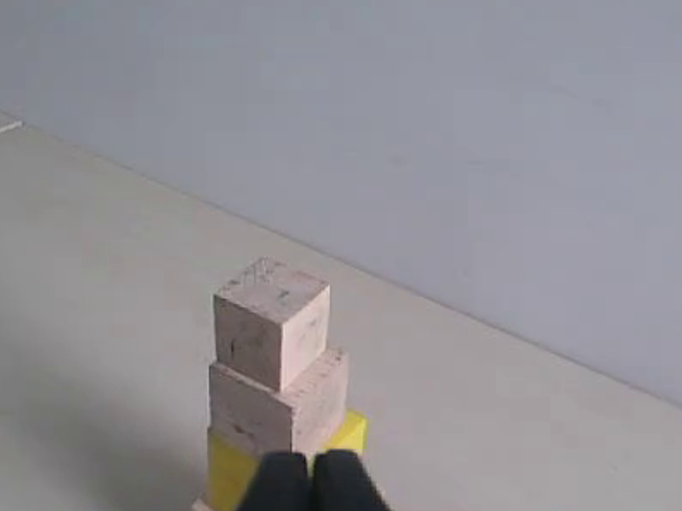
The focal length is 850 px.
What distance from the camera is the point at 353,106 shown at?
29.44 inches

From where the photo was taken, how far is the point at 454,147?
70.5 centimetres

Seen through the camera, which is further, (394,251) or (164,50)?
(164,50)

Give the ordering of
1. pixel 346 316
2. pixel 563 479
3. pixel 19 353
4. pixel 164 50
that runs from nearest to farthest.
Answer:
1. pixel 563 479
2. pixel 19 353
3. pixel 346 316
4. pixel 164 50

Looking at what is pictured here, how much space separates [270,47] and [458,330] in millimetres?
305

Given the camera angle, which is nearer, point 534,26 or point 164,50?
point 534,26

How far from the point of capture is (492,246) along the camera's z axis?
72.4cm

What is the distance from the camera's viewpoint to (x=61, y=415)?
0.63m

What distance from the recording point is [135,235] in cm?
84.8

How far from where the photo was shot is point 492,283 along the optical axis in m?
0.74

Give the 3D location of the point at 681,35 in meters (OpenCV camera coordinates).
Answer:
(0.219, -0.142, 0.569)

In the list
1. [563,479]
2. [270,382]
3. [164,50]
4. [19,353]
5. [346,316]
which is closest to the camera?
[270,382]

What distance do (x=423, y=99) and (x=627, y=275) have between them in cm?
21.1

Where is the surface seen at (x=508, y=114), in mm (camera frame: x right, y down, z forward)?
(128, -108, 664)

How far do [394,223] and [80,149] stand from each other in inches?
16.98

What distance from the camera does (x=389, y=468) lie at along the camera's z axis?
0.61 meters

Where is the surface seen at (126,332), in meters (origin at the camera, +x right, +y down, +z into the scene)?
(-0.183, 0.066, 0.720)

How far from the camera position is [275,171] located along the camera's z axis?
836 millimetres

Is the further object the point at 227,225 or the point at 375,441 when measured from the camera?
the point at 227,225

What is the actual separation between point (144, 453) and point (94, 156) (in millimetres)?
487

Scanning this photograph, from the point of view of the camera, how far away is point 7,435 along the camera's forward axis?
61.2 centimetres

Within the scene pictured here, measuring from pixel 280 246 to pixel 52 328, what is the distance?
0.24 m

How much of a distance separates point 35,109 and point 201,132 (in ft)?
0.92
